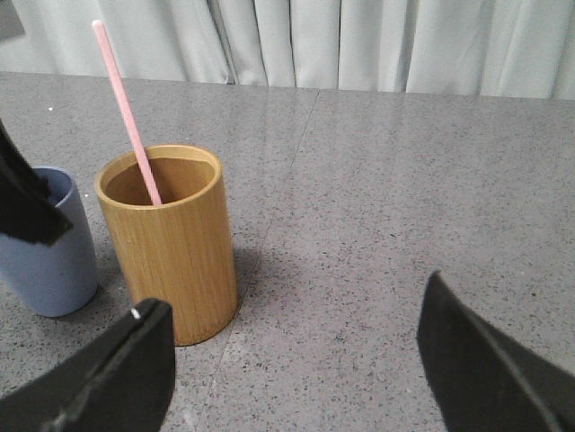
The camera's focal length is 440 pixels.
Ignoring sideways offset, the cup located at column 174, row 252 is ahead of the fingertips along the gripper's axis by 15.9 centimeters.
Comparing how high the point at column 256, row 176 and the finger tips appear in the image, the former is higher.
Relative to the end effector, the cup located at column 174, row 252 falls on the left.
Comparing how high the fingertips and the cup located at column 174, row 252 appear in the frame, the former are lower.
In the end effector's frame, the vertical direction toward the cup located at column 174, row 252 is down.
